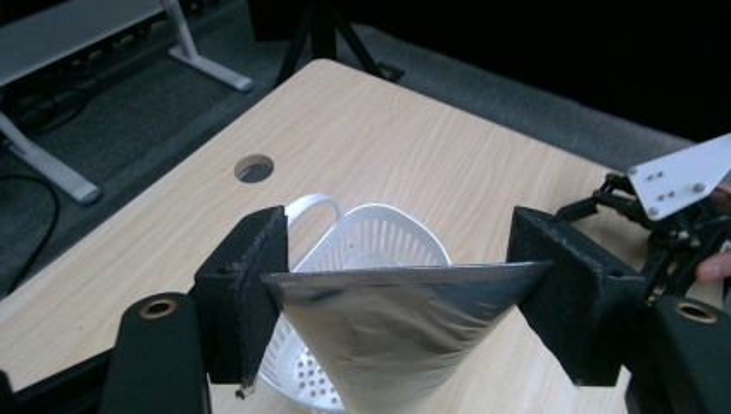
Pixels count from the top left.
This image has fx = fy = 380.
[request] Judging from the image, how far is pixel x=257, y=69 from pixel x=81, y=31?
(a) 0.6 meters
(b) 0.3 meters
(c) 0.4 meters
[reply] a
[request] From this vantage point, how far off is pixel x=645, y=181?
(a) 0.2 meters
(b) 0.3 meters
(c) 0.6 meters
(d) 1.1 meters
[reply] b
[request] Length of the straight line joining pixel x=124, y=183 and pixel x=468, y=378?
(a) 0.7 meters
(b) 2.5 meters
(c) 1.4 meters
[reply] c
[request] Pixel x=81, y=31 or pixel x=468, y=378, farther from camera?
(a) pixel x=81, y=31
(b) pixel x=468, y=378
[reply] a
